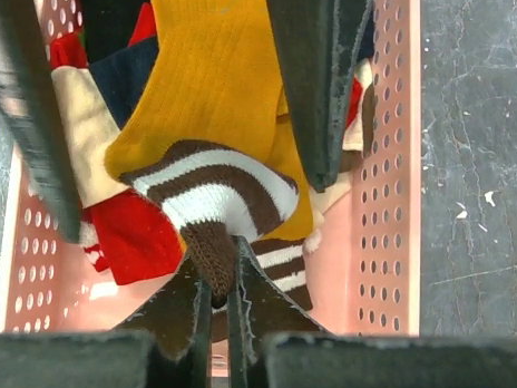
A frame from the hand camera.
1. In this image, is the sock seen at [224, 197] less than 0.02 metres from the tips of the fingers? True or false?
false
